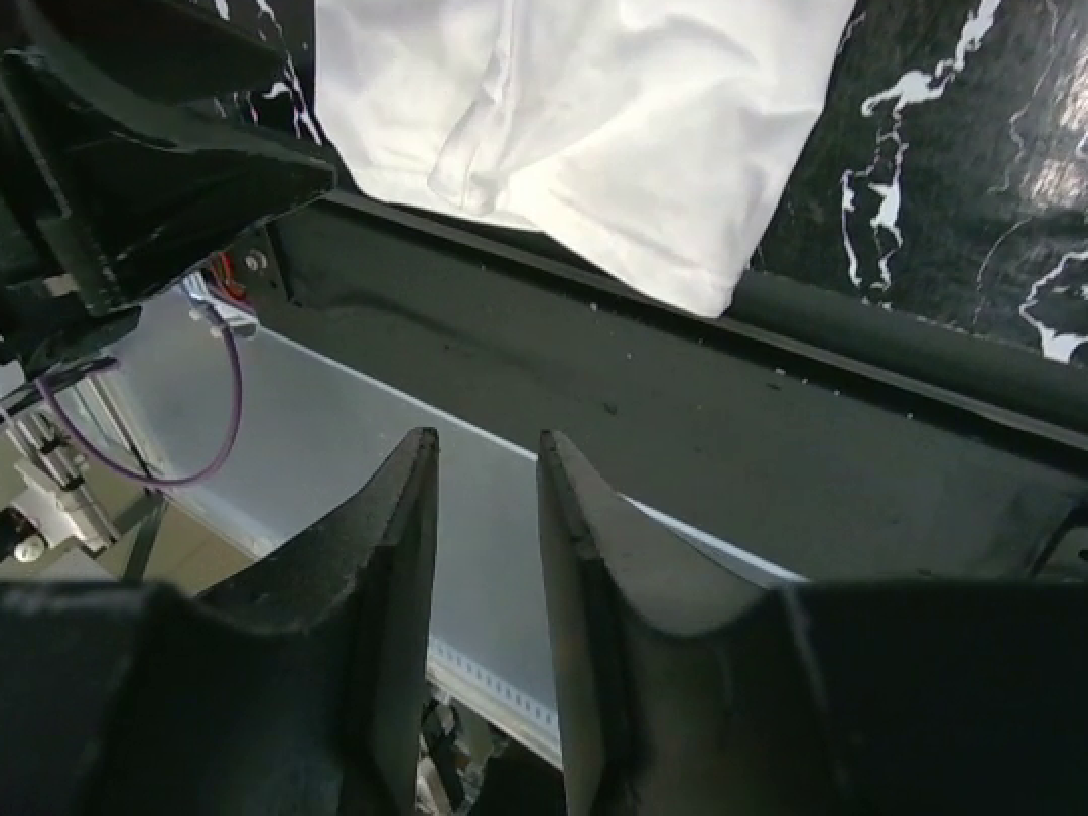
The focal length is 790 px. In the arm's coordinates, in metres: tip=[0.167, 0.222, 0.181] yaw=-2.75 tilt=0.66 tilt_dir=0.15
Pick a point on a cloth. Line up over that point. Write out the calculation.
Cloth: pixel (579, 41)
Going straight down, the gripper lands at: (802, 122)
Error right in the picture ≈ -0.075 m
Error up in the picture ≈ 0.014 m
Picture right, in the arm's axes = (cos(yaw), sin(yaw)) = (cos(-2.75), sin(-2.75)) = (-0.924, -0.382)
Picture up, in the arm's axes = (-sin(yaw), cos(yaw)) = (0.382, -0.924)
Move = error right × picture right + error up × picture up = -0.075 × (-0.924, -0.382) + 0.014 × (0.382, -0.924) = (0.075, 0.016) m
New position = tip + move = (0.167, 0.222) + (0.075, 0.016) = (0.242, 0.238) m
Length of the move = √(0.075² + 0.016²) = 0.077 m
Lined up already (within 0.02 m)? 0.077 ≥ 0.02, so no
